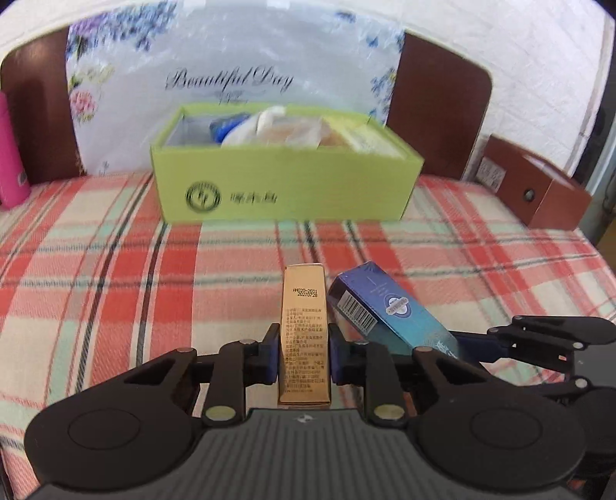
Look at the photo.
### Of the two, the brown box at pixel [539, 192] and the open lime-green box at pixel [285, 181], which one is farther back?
The brown box.

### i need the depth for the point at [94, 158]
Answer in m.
Roughly 0.328 metres.

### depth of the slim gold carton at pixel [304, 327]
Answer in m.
Depth: 0.133 metres.

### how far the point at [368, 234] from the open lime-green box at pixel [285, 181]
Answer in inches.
The distance is about 4.4 inches.

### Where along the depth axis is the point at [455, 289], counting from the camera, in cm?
Looks like 27.5 centimetres.

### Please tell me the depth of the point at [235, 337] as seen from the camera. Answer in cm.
Depth: 20.2 centimetres.

